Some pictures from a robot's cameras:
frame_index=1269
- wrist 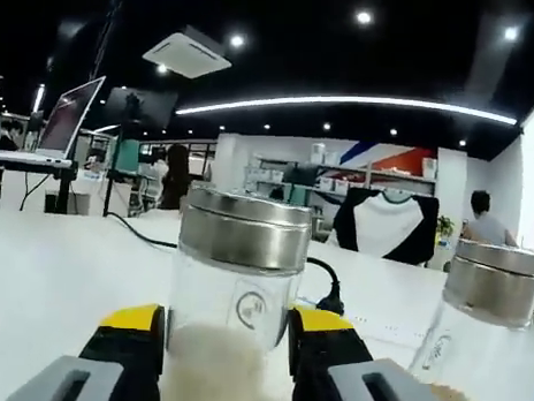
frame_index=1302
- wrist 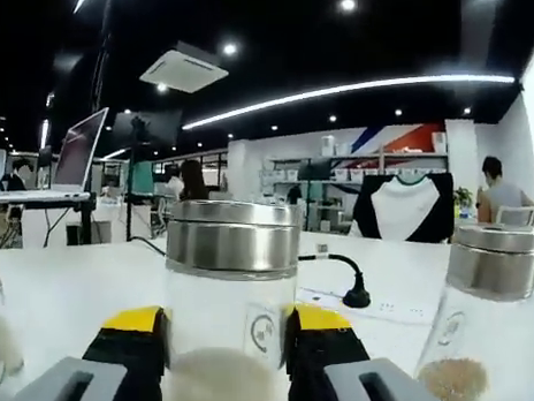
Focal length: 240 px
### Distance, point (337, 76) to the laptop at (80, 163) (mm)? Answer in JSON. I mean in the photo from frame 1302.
{"estimate_mm": 4057}

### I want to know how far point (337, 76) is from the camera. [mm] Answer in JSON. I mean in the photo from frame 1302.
{"estimate_mm": 3604}

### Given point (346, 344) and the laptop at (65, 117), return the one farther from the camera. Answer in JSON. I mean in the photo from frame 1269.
{"estimate": "laptop at (65, 117)"}

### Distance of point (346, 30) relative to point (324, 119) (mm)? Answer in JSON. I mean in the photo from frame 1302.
{"estimate_mm": 3033}

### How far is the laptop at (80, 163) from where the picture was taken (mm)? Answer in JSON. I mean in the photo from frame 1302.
{"estimate_mm": 510}

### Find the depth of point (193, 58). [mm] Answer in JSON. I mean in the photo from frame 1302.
{"estimate_mm": 2482}

